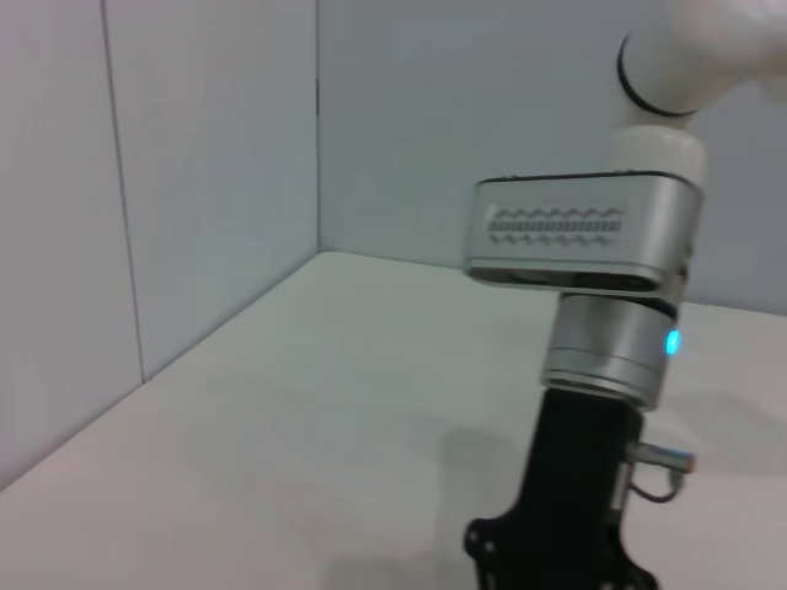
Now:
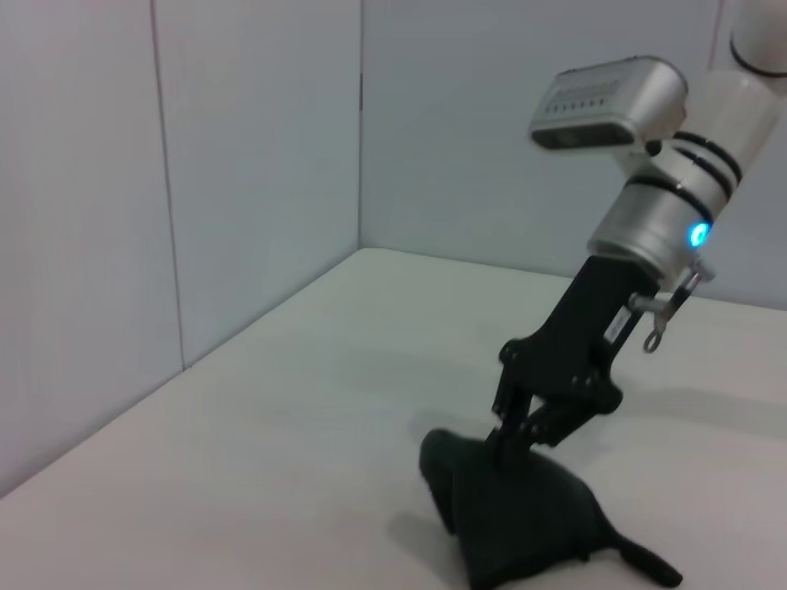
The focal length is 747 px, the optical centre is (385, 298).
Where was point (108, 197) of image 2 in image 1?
[63, 211]
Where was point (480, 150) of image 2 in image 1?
[437, 153]
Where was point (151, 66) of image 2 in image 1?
[104, 79]
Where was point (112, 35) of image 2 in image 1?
[63, 48]
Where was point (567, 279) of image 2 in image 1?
hidden
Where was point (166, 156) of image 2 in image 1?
[121, 168]
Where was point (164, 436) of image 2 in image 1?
[125, 450]
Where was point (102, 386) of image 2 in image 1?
[61, 401]
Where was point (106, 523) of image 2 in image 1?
[68, 541]
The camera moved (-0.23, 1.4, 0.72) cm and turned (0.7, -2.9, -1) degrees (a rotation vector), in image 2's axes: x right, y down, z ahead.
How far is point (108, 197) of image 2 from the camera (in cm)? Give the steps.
Same point in image 1: (63, 211)
Lens distortion: small
Without the rotation = (63, 211) rotated by (-0.7, 2.9, 1) degrees = (109, 217)
Disparity in y = 217 - 197 = 20 px
Pixels from centre = 217 - 298 = -81 px
Depth = (focal length × move down - pixels from centre × move ahead) / disparity = (747 × 1.4 - (-81) × 0.72) / 20 = (1045.8 - (-58.32)) / 20 = 1104.12 / 20 = 55.2 cm
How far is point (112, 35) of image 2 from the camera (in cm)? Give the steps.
Same point in image 1: (63, 48)
Lens distortion: small
Without the rotation = (63, 48) rotated by (-0.7, 2.9, 1) degrees = (112, 58)
Disparity in y = 58 - 35 = 23 px
Pixels from centre = 58 - 298 = -240 px
Depth = (focal length × move down - pixels from centre × move ahead) / disparity = (747 × 1.4 - (-240) × 0.72) / 23 = (1045.8 - (-172.8)) / 23 = 1218.6 / 23 = 53.0 cm
